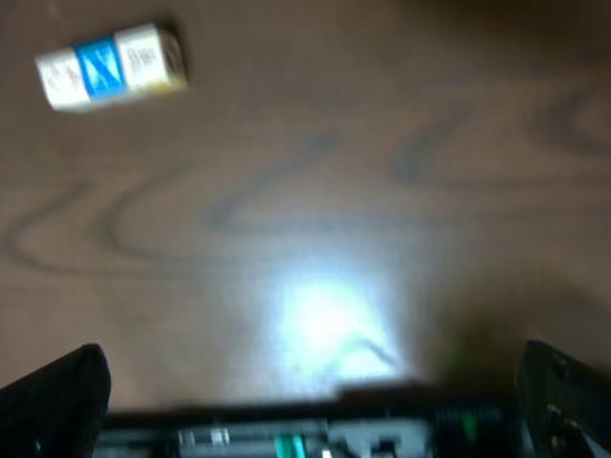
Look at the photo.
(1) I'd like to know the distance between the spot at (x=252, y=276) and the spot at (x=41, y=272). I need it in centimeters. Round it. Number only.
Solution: 19
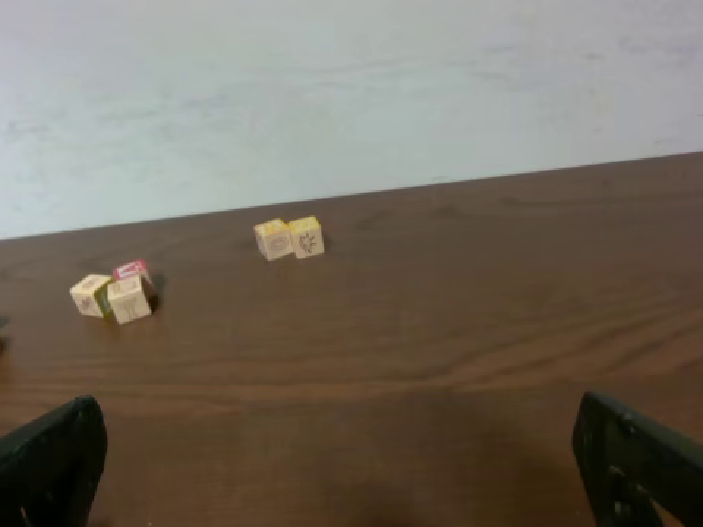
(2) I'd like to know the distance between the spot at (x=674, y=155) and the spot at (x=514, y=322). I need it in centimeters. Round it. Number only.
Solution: 38
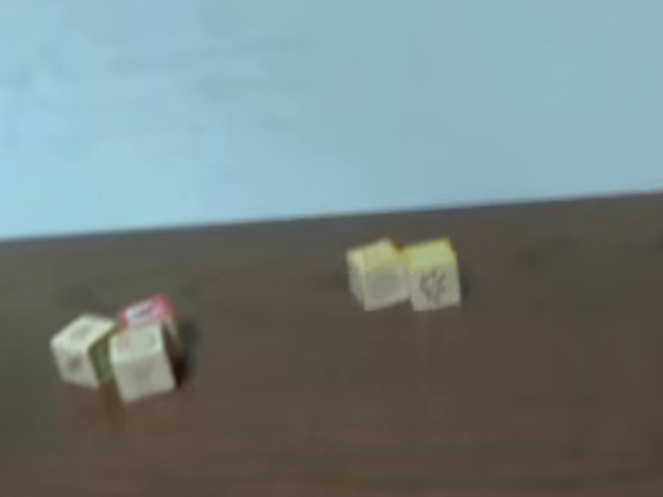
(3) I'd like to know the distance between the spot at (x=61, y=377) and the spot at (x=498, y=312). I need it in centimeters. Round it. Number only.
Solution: 27
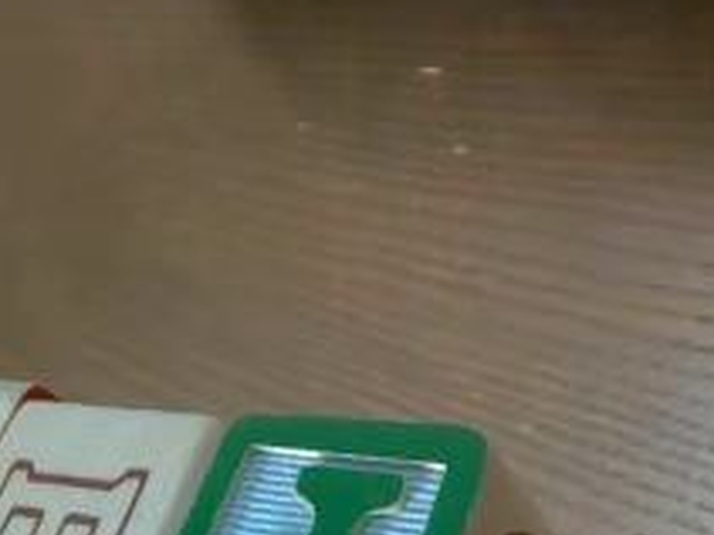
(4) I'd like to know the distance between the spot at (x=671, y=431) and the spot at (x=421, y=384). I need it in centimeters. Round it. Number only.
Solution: 6
